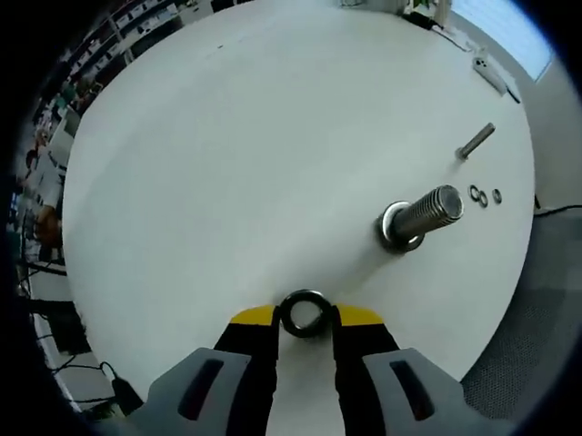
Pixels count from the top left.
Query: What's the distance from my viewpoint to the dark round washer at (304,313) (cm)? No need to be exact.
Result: ~12 cm
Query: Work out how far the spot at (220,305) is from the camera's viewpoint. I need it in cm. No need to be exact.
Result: ~13 cm
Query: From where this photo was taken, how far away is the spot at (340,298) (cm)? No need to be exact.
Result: ~13 cm
